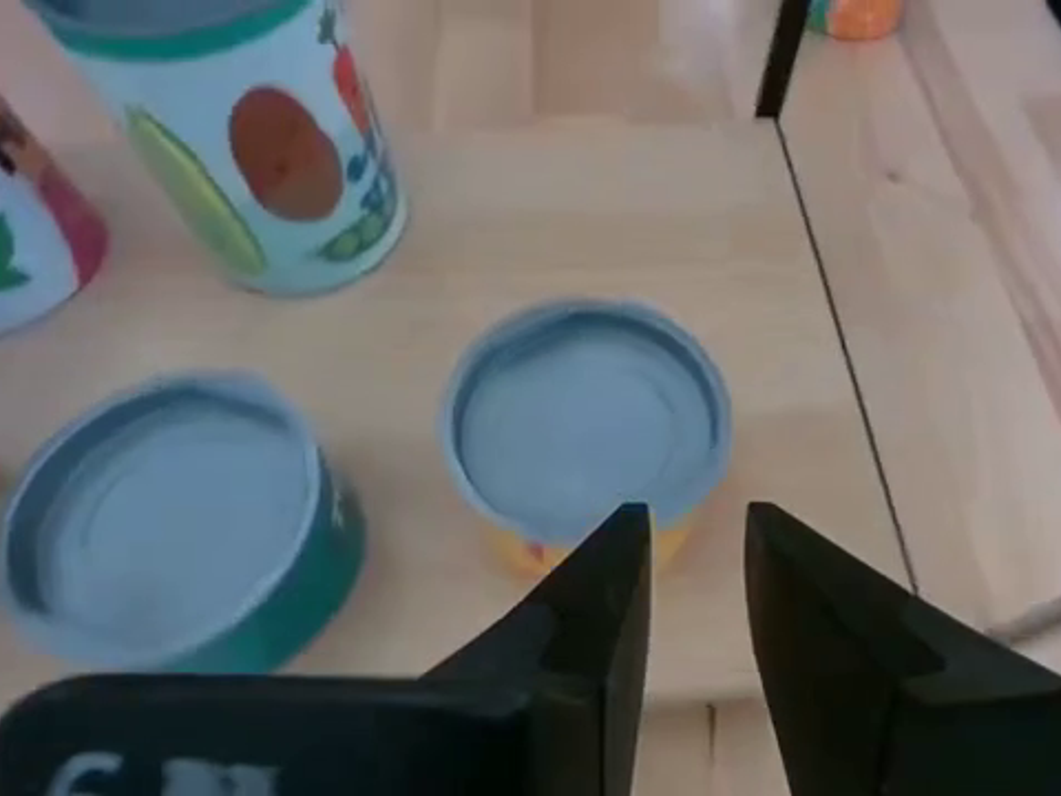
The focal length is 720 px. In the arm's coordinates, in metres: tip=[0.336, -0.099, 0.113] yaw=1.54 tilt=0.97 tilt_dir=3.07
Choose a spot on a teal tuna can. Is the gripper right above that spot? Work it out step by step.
Teal tuna can: at (182, 545)
Spot straight below the gripper: (656, 660)
Offset right in the picture ≈ -0.103 m
Offset up in the picture ≈ 0.015 m
Picture right, in the arm's axes = (cos(yaw), sin(yaw)) = (cos(1.54), sin(1.54)) = (0.031, 1.000)
Picture up, in the arm's axes = (-sin(yaw), cos(yaw)) = (-1.000, 0.031)
Move = offset right × picture right + offset up × picture up = -0.103 × (0.031, 1.000) + 0.015 × (-1.000, 0.031) = (-0.018, -0.103) m
Goal = tip + move = (0.336, -0.099) + (-0.018, -0.103) = (0.318, -0.202) m
Distance to move = √((-0.018)² + (-0.103)²) = 0.105 m
Lined up (within 0.02 m)? 0.105 ≥ 0.02, so no
